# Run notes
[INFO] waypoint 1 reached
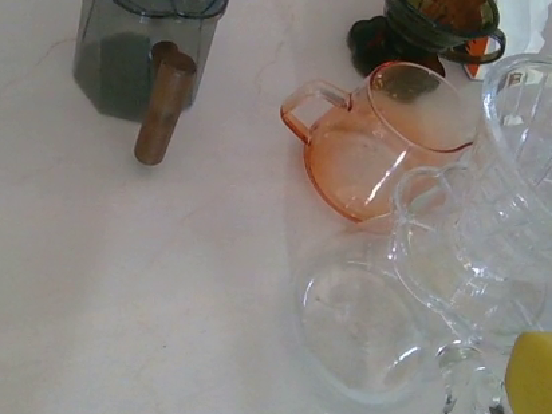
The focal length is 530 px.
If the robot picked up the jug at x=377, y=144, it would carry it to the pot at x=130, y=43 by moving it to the left in the frame.
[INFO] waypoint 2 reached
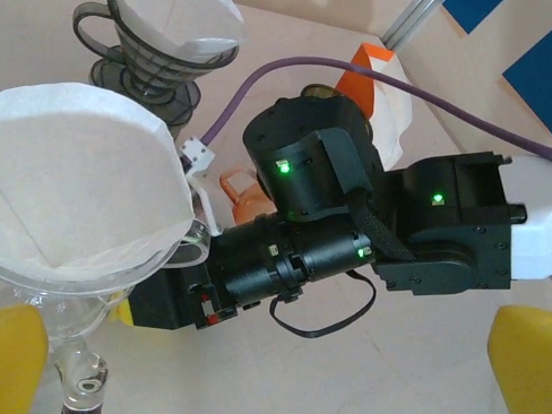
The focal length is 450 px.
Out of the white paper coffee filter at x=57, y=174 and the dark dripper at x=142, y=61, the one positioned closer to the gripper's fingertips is the white paper coffee filter.
